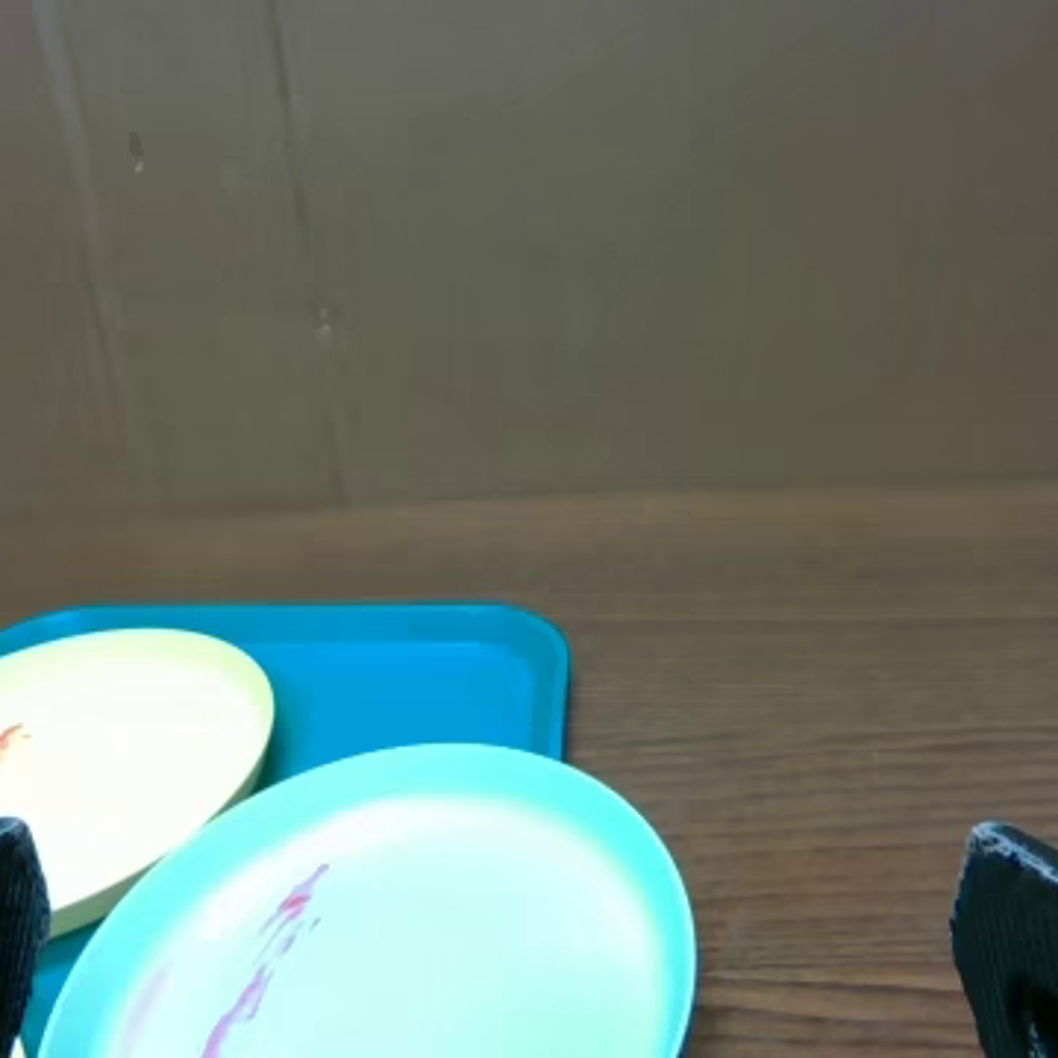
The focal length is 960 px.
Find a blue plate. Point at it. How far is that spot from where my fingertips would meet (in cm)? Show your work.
Where the fingertips would meet: at (492, 875), depth ~ 9.5 cm
Blue plate: at (427, 909), depth ~ 31.5 cm
Ahead = object depth - fingertip depth = 31.5 - 9.5 = 22.0 cm
Right of the fingertips ~ -2.2 cm
Down from the fingertips ~ 9.2 cm
Straight-line distance = sqrt(ahead**2 + right**2 + down**2) = sqrt(22.0**2 + (-2.2)**2 + 9.2**2) = 23.9 cm
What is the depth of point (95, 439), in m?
0.649
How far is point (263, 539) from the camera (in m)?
0.602
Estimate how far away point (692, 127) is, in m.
0.530
